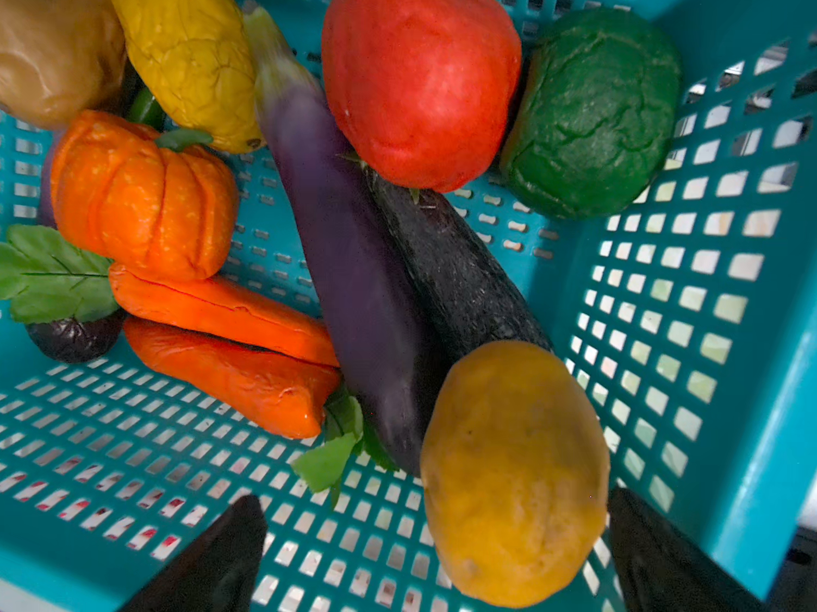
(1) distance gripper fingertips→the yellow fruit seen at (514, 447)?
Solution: Around 2.7 cm to the yellow fruit seen at (514, 447).
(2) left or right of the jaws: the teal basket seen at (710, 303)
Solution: The answer is right.
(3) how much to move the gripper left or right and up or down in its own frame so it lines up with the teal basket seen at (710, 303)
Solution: To line the gripper up with the teal basket seen at (710, 303) in its own frame, it should move 8.1 cm to the right and 4.0 cm up.
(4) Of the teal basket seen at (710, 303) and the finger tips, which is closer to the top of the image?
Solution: The teal basket seen at (710, 303) is nearer the top of the image than the finger tips.
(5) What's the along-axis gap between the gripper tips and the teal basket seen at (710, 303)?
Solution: Something like 3.1 cm.
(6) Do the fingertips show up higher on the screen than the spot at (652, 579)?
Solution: Yes.
